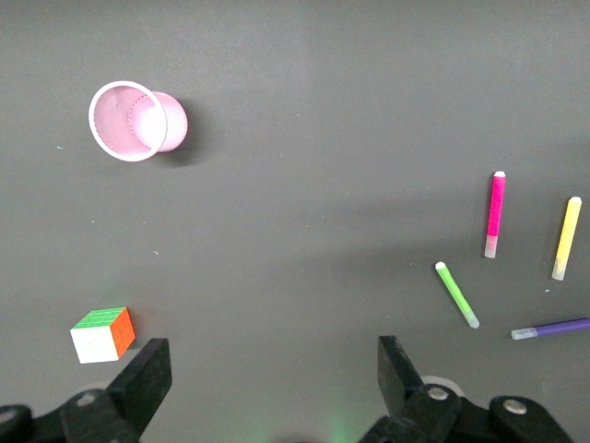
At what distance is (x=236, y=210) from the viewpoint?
54.1 centimetres

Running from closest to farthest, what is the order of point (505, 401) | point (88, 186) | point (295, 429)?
point (505, 401)
point (88, 186)
point (295, 429)

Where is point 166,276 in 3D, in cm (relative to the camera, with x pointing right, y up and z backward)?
(-21.1, -8.1, -57.1)

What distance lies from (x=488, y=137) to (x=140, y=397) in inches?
21.28

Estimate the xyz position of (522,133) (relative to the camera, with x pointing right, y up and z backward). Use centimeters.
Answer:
(32.2, 13.2, -50.9)

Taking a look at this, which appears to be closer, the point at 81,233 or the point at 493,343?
the point at 81,233

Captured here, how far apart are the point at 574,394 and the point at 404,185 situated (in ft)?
1.64

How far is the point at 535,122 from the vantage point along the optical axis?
0.50m

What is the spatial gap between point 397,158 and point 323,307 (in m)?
0.26

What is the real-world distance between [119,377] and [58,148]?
515 millimetres

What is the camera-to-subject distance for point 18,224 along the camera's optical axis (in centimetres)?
54.6

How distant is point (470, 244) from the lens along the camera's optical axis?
55.7 cm

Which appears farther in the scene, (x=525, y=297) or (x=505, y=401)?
(x=525, y=297)

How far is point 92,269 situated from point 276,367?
343mm

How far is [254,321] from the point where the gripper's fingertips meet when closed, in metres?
0.45

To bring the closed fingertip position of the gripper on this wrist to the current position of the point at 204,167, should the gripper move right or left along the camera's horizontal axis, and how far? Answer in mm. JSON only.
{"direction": "left", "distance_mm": 127}

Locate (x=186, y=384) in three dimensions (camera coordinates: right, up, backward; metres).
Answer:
(-0.197, -0.281, -0.630)

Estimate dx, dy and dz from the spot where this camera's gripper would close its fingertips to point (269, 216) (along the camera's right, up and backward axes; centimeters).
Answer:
(-3.2, 7.6, -37.9)

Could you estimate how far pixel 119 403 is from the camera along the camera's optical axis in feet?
0.37

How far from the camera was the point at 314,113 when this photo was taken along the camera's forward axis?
1.642 ft

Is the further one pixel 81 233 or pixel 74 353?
pixel 74 353

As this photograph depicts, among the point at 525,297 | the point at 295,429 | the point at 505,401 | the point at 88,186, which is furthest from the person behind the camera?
the point at 295,429

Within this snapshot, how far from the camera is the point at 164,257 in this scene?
22.12 inches

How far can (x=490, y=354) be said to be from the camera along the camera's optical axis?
611 millimetres

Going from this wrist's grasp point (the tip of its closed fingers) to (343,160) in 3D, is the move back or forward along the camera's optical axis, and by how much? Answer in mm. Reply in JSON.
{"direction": "forward", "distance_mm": 355}

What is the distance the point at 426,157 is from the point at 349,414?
470 mm

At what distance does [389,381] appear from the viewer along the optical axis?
13.3 centimetres
